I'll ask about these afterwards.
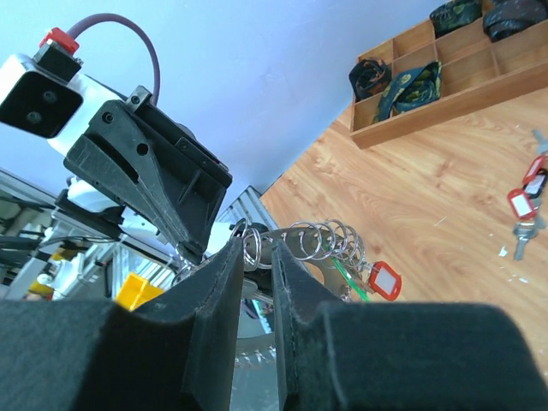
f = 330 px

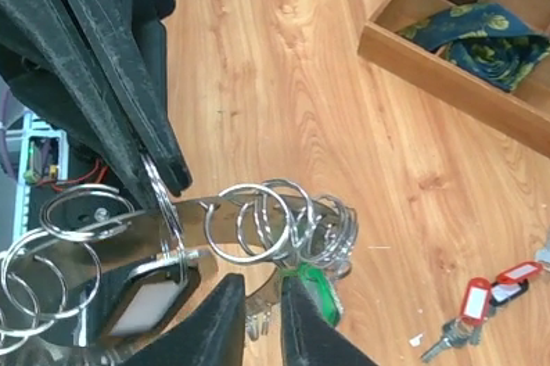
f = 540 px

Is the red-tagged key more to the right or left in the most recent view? right
